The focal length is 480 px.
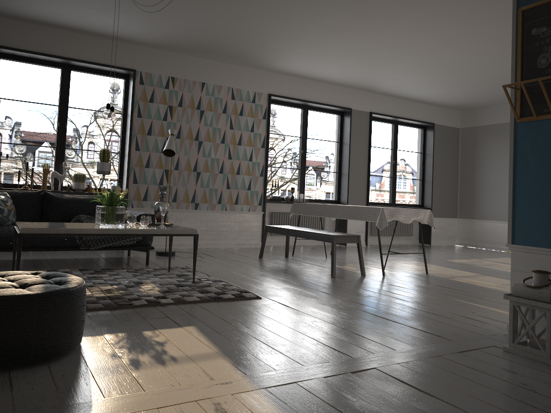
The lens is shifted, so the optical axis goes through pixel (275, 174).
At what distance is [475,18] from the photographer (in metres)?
5.46

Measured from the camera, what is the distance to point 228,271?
523 cm

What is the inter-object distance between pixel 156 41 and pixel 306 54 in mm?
2193

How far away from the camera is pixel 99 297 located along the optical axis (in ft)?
11.6

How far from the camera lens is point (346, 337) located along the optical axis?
2.89 meters

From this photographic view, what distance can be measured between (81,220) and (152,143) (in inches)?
84.7

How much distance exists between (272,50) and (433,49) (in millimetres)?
2272

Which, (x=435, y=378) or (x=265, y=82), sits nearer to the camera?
(x=435, y=378)

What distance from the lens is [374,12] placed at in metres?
5.43

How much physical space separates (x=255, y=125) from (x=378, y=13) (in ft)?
10.4

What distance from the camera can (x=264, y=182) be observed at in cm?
809

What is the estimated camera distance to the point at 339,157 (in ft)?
30.2

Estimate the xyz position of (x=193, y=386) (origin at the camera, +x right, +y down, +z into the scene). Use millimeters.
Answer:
(-349, 907, 2027)

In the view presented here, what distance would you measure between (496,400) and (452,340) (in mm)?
904

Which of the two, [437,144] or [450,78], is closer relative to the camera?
[450,78]

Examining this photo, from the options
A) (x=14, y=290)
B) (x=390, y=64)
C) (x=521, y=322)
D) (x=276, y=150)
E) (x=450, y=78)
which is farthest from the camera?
(x=276, y=150)

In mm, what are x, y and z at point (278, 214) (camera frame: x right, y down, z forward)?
(62, 729, 8492)

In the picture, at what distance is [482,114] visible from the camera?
33.7 ft

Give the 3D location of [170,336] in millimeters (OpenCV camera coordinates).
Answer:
(-603, 935, 2731)

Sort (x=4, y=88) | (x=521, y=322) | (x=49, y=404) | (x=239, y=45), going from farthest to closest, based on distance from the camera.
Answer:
(x=4, y=88)
(x=239, y=45)
(x=521, y=322)
(x=49, y=404)

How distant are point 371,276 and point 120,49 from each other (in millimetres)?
4735

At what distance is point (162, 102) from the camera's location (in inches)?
285

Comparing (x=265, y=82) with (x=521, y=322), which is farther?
(x=265, y=82)
